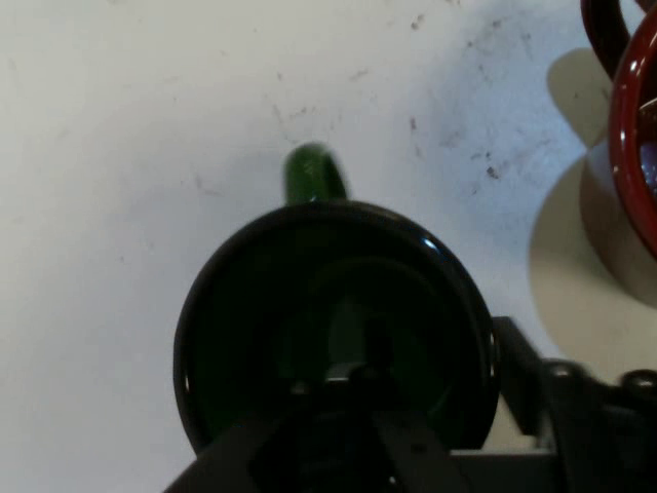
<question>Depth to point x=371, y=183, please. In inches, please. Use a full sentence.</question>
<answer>Point x=371, y=183 sits 9.9 in from the camera.</answer>
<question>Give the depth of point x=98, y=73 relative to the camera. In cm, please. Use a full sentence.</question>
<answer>From the viewpoint of this photo, point x=98, y=73 is 28.9 cm away.</answer>
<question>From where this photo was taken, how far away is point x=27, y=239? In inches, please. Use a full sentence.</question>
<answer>From where the picture was taken, point x=27, y=239 is about 11.4 in away.</answer>
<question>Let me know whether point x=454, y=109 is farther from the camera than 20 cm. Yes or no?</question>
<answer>Yes</answer>
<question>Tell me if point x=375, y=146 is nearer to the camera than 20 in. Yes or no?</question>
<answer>Yes</answer>
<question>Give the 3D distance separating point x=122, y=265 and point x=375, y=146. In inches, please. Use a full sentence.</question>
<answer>The 3D distance between point x=122, y=265 and point x=375, y=146 comes to 4.8 in.</answer>
